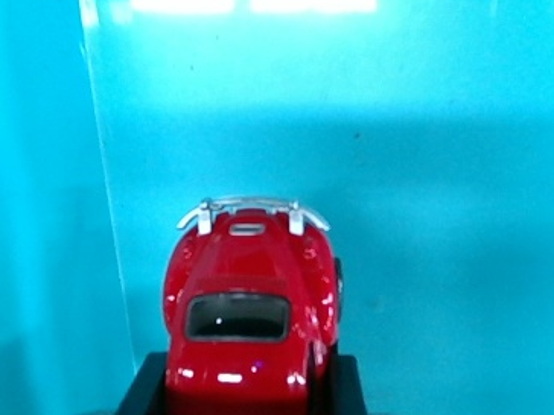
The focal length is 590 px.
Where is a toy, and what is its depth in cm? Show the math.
Location: (253, 283)
Edge pixels: (166, 367), (326, 367)
Span in pixels = 326 - 166 = 160 px
Actual span ~ 3.8 cm
Distance = focal length * actual span / span in pixels = 590 * 3.8 / 160 = 14.0 cm
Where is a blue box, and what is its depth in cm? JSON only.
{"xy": [480, 32], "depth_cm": 23.1}
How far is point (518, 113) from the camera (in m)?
0.237
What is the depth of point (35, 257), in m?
0.188
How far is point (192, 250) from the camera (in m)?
0.154
